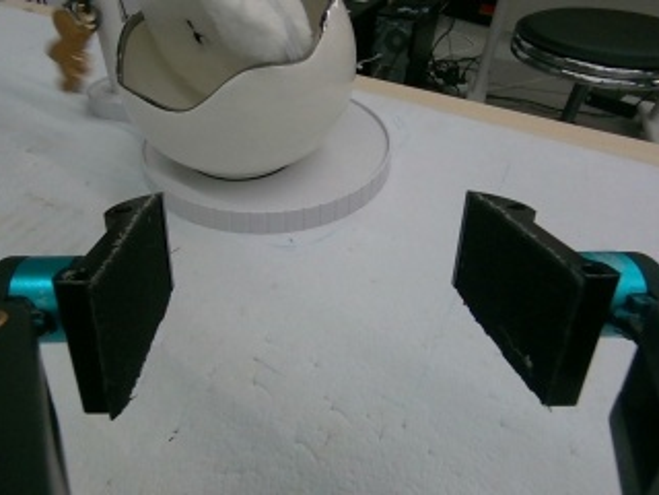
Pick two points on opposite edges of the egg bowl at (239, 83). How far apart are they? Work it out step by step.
True size ≈ 12.2 cm
Opposite edges: (121, 101), (351, 84)
Size in the image = √((351 - 121)² + (101 - 84)²) = 231 px
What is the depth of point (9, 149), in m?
0.322
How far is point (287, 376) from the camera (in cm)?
18.8
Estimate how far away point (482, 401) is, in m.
0.178
